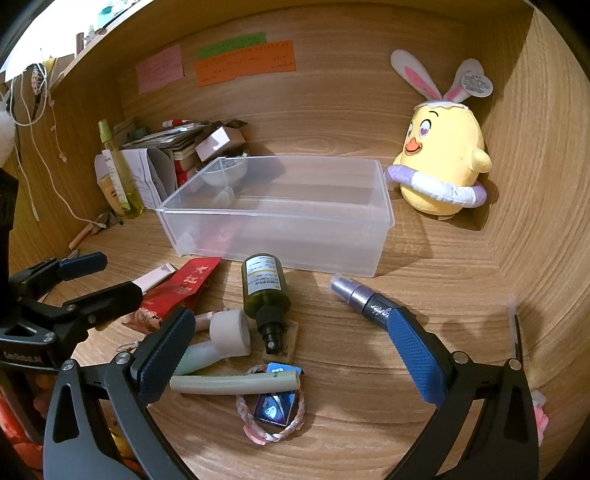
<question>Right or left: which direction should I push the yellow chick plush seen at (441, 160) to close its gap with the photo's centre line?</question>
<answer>left</answer>
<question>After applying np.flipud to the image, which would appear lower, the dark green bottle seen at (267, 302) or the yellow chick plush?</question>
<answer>the yellow chick plush</answer>
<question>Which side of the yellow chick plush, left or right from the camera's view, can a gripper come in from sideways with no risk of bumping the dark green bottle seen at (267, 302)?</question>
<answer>right</answer>
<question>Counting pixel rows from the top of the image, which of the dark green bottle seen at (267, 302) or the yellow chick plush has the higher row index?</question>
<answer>the dark green bottle</answer>
